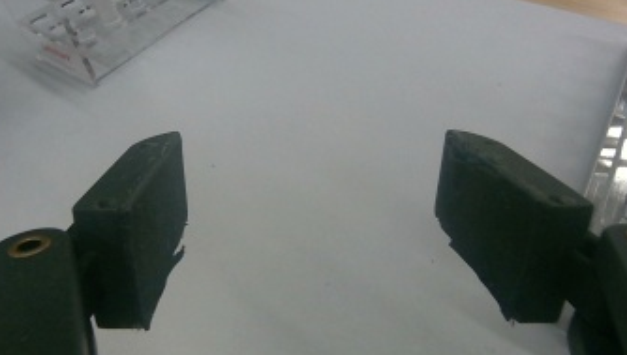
Next: point (353, 59) or point (496, 0), which is closer to the camera?
=> point (353, 59)
Looking at this photo, what's the depth of point (216, 30) in cm?
=> 33.4
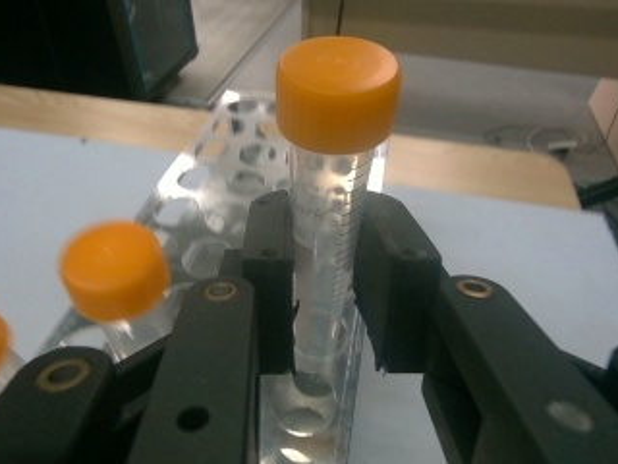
Next: point (35, 271) or point (238, 84), which is closer to the camera?
=> point (35, 271)
Looking at this photo, what's the depth of point (526, 275) in cm?
=> 25.9
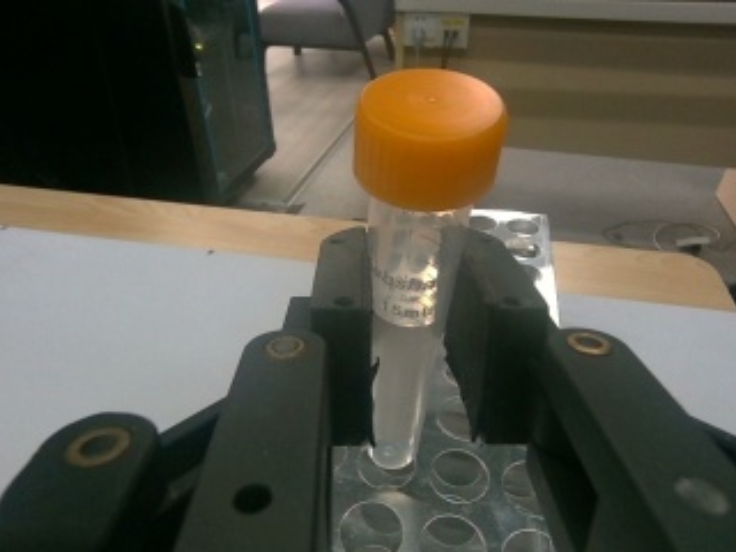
Next: the orange cap located at (431, 139) or point (435, 297), which is closer to the camera?
=> orange cap located at (431, 139)
Looking at this photo, what's the depth of point (330, 58) in cm?
=> 374.9
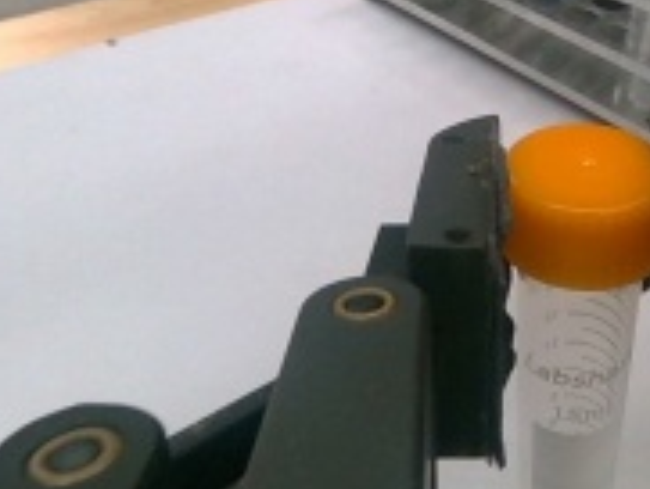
Next: point (138, 253) or the orange cap located at (594, 206), which is closer to the camera?
=> orange cap located at (594, 206)
Looking at this photo, what's the depth of point (307, 339) in cm?
=> 6.8
